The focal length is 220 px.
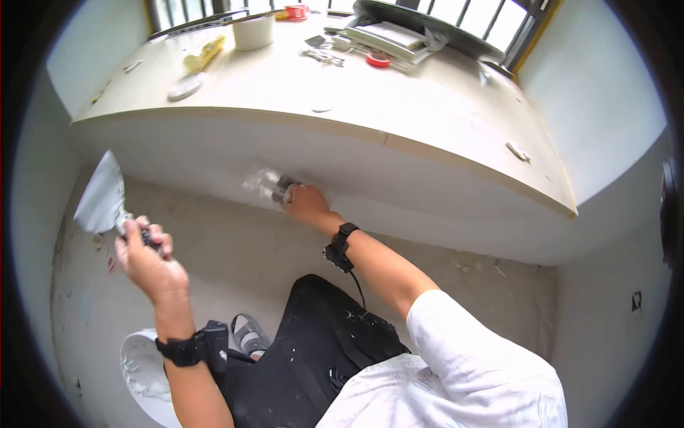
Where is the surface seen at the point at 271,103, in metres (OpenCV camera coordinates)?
(-0.128, -0.191, 0.336)

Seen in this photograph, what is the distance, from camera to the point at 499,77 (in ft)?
2.00

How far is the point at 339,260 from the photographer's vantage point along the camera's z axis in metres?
0.43

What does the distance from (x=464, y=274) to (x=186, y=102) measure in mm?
1097

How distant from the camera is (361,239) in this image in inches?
15.41

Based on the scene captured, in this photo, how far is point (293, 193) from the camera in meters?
0.47

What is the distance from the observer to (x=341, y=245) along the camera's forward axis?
0.40 m

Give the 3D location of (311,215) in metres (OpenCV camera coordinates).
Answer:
(-0.065, 0.005, 0.434)

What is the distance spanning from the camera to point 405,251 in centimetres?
84.0

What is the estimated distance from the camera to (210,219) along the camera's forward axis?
0.78 m

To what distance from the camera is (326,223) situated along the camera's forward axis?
415 mm

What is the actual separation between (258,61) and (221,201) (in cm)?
58.8

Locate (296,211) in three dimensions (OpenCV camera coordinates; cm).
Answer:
(-9.8, -0.2, 44.9)

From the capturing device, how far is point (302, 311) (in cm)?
50.2
